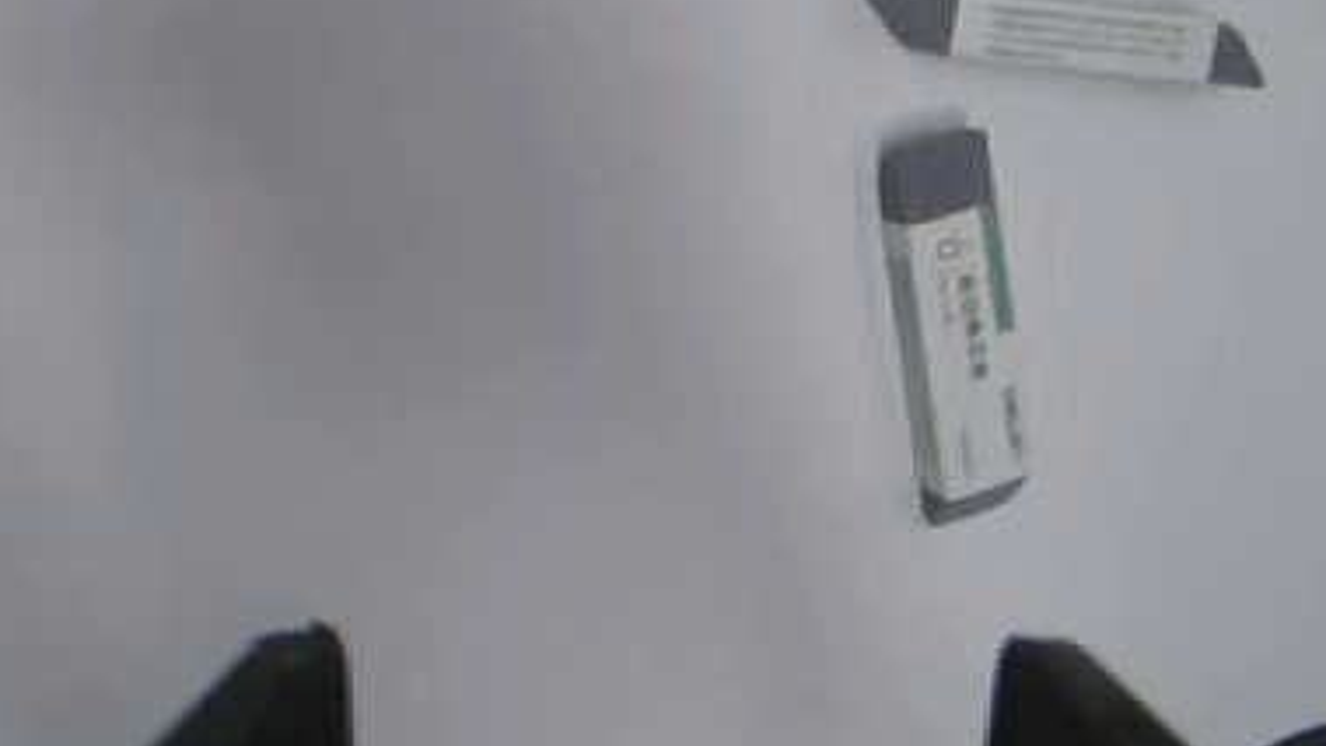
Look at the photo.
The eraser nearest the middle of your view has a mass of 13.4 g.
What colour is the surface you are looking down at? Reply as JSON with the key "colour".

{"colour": "light grey"}

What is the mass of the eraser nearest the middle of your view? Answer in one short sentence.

Its mass is 13.4 g.

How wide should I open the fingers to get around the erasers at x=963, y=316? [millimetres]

18 mm

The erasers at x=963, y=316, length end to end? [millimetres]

62 mm

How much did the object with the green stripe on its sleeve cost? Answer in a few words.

Can't tell from the photo.

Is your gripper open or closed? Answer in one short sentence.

My gripper is open.

